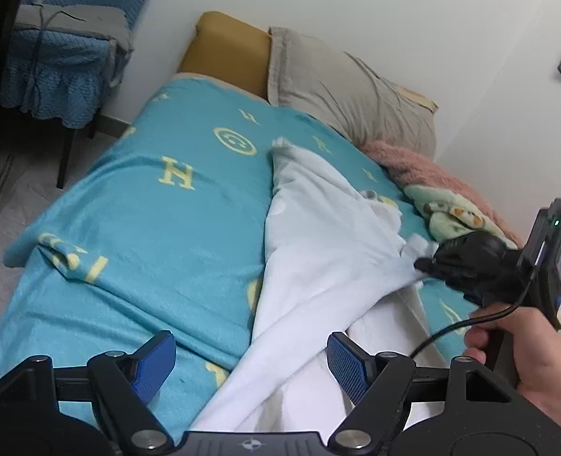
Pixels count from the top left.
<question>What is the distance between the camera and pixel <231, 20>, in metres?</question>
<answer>Depth: 0.945 m.</answer>
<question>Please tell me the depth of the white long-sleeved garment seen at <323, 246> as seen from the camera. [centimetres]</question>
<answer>The white long-sleeved garment seen at <323, 246> sits about 37.7 cm away.</answer>
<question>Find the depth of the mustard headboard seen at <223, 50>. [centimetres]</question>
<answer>The mustard headboard seen at <223, 50> sits about 92.2 cm away.</answer>
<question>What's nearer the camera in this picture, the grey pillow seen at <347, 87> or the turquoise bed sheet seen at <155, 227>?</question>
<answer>The turquoise bed sheet is closest.</answer>
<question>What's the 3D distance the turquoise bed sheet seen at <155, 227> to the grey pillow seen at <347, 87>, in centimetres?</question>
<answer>It comes to 85.4 cm.</answer>
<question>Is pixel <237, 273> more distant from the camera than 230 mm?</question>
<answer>yep</answer>
